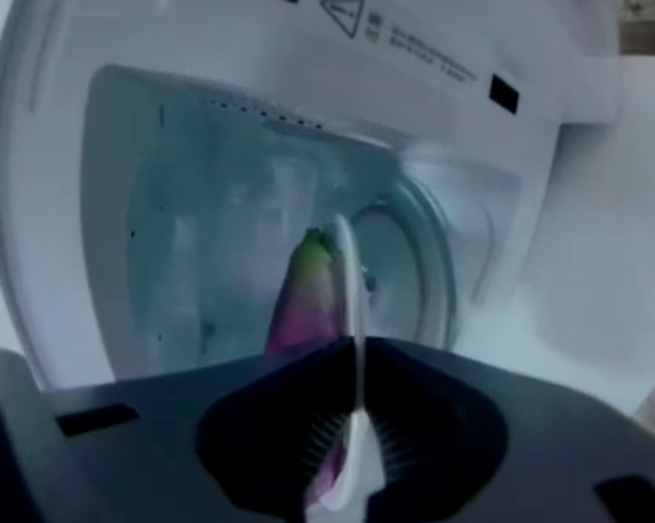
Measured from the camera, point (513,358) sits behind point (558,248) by 1.2 inches.
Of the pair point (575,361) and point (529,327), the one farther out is point (529,327).
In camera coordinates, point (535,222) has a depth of 5.4 inches.
